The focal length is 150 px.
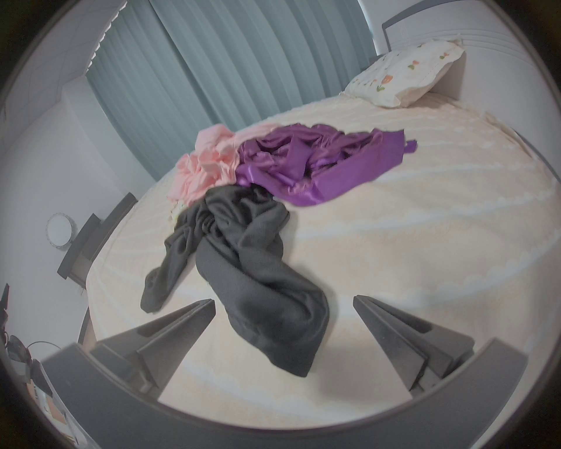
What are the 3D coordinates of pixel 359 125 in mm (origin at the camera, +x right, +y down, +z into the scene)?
(192, -239, 301)

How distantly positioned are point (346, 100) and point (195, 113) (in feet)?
5.066

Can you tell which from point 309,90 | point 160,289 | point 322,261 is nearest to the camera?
point 322,261

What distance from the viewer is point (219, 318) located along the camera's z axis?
0.129m

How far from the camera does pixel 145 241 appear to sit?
0.344 m

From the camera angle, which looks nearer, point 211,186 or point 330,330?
point 330,330

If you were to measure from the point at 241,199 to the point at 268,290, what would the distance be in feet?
0.392

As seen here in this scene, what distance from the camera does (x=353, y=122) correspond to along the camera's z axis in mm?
326

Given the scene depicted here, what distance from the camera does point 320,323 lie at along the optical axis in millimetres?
89

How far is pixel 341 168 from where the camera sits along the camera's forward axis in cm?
18.2

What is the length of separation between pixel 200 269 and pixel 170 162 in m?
2.507

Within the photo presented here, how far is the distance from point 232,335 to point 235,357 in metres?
0.020

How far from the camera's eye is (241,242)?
5.07 inches

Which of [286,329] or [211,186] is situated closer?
[286,329]

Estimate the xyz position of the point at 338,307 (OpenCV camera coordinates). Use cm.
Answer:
(4.4, 6.3, 10.2)

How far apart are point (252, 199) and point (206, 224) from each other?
0.258 feet

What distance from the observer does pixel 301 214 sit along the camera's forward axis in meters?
0.183

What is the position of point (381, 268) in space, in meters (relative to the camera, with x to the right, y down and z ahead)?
(0.082, 0.036, 0.106)

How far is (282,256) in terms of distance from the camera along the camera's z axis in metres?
0.153

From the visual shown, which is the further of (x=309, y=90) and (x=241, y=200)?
(x=309, y=90)

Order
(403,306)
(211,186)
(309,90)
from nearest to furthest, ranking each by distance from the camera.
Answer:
(403,306) < (211,186) < (309,90)

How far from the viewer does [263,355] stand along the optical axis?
9.5cm

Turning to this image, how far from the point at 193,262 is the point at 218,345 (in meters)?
0.124
